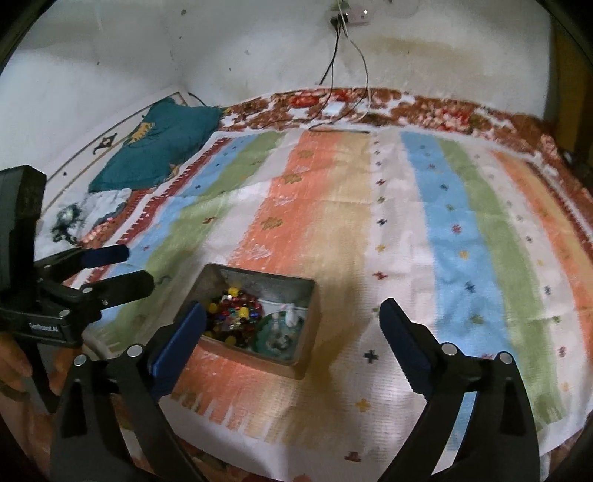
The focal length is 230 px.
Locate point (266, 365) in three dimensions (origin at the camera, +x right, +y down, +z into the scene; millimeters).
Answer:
(-28, 117, 194)

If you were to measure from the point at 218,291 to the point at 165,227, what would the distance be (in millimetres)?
266

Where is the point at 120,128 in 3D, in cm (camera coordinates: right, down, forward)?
(-79.0, -51.4, 69.8)

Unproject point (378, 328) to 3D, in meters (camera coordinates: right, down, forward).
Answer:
(0.093, 0.095, 0.231)

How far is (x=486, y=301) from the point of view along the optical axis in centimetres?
22.3

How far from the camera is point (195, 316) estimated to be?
0.096m

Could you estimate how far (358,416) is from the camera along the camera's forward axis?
0.164 m

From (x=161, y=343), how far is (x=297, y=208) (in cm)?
37.0

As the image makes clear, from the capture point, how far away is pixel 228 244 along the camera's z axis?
1.248 ft

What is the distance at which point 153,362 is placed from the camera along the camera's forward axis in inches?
2.40

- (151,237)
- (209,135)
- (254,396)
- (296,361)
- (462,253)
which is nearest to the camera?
(296,361)

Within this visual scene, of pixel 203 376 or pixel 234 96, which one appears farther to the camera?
pixel 234 96

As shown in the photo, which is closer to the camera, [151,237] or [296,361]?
[296,361]

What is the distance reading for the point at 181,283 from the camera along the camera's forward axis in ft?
1.066

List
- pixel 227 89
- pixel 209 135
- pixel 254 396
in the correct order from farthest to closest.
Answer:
1. pixel 227 89
2. pixel 209 135
3. pixel 254 396

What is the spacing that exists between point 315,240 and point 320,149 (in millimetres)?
337

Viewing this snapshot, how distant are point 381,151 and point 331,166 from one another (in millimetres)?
164

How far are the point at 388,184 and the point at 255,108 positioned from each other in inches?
32.07

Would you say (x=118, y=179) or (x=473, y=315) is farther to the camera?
(x=118, y=179)

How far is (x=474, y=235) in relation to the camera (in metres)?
0.302

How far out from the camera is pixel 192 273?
339 mm

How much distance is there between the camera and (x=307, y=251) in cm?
34.4

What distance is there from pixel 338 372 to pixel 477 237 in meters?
0.316
